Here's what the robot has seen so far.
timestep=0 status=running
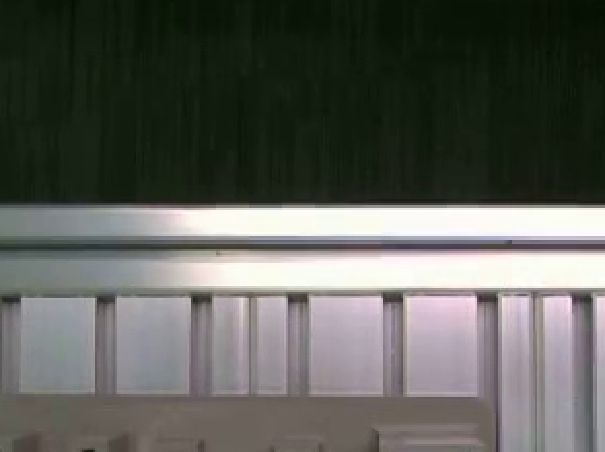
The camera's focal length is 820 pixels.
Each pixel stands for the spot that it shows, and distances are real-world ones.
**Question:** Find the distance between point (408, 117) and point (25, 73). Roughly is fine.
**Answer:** The estimated distance from point (25, 73) to point (408, 117) is 54 centimetres.

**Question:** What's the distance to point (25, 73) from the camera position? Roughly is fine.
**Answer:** The distance between the lens and point (25, 73) is 123 centimetres.

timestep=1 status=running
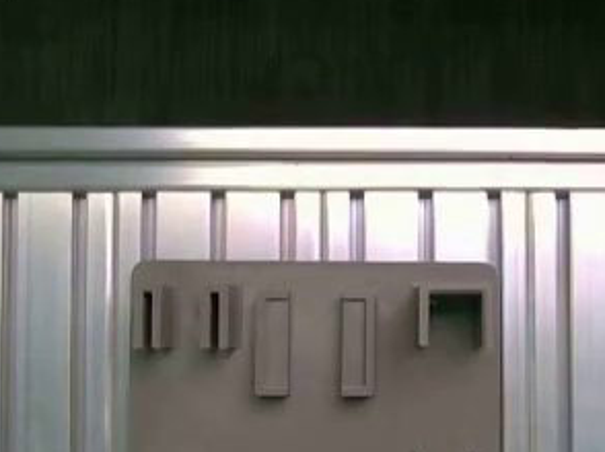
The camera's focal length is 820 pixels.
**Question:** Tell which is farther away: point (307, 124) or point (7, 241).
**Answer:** Of the pair point (307, 124) and point (7, 241), the one farther out is point (307, 124).

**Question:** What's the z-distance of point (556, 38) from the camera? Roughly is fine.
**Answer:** Measured from the camera, point (556, 38) is 130 centimetres away.

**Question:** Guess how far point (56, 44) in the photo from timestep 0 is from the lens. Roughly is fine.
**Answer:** Along the camera's viewing axis, point (56, 44) in the photo from timestep 0 is 123 centimetres out.

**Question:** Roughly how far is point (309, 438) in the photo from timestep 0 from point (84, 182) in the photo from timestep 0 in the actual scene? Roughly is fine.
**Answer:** Going straight from point (309, 438) in the photo from timestep 0 to point (84, 182) in the photo from timestep 0 covers 93 centimetres.

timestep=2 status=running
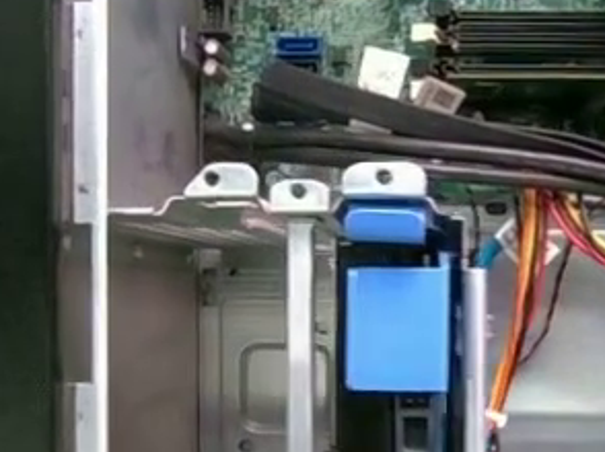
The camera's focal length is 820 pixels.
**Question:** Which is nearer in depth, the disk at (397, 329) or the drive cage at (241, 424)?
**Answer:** Out of the disk at (397, 329) and the drive cage at (241, 424), closest to the camera is the disk.

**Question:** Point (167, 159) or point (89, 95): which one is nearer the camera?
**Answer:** In the depth comparison of point (167, 159) and point (89, 95), the closer one is point (89, 95).

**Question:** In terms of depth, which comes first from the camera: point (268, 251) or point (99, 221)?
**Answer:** Checking point (268, 251) against point (99, 221), the one with less depth is point (99, 221).

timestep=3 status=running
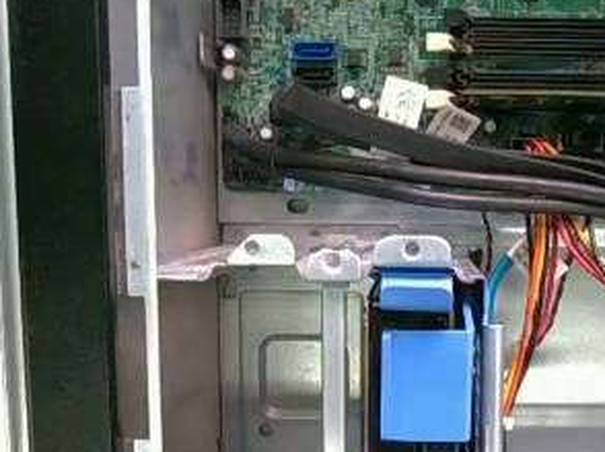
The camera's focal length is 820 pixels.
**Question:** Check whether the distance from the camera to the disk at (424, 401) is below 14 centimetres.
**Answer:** No

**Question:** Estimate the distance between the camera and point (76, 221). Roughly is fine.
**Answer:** The depth of point (76, 221) is 18 centimetres.

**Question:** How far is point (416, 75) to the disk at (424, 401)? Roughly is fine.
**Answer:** Going straight from point (416, 75) to the disk at (424, 401) covers 17 centimetres.

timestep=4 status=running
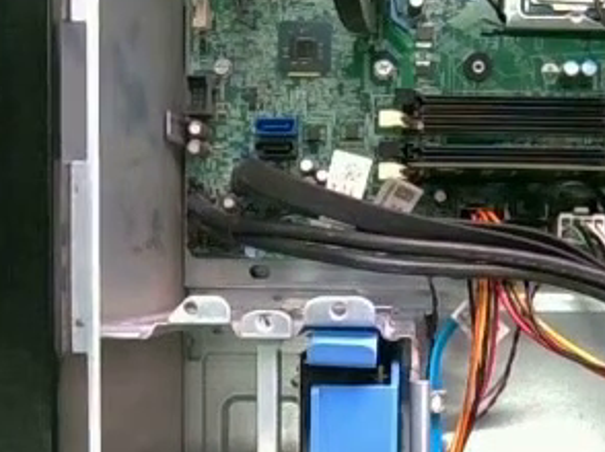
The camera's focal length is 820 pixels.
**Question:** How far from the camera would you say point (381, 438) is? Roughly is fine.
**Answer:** Measured from the camera, point (381, 438) is 19 centimetres away.

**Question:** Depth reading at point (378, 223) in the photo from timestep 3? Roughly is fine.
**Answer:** The distance between the lens and point (378, 223) in the photo from timestep 3 is 33 centimetres.

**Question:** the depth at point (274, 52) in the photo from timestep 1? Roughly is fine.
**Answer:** Measured from the camera, point (274, 52) in the photo from timestep 1 is 134 centimetres away.

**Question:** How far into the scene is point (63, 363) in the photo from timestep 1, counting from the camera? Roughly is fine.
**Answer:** The range from the camera to point (63, 363) in the photo from timestep 1 is 48 centimetres.

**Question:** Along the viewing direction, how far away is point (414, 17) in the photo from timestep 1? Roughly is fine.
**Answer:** The distance from the camera to point (414, 17) in the photo from timestep 1 is 132 centimetres.

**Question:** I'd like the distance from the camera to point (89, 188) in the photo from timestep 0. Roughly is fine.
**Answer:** By my estimate, point (89, 188) in the photo from timestep 0 is 119 centimetres from the camera.

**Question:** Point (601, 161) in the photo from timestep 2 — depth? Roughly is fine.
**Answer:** By my estimate, point (601, 161) in the photo from timestep 2 is 24 centimetres from the camera.

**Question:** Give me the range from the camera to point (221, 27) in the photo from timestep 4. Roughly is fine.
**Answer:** The scene depth at point (221, 27) in the photo from timestep 4 is 35 centimetres.

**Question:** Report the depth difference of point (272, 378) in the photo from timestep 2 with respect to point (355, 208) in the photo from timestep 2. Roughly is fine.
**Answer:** From the viewpoint, point (272, 378) in the photo from timestep 2 is farther than point (355, 208) in the photo from timestep 2 by approximately 15 centimetres.

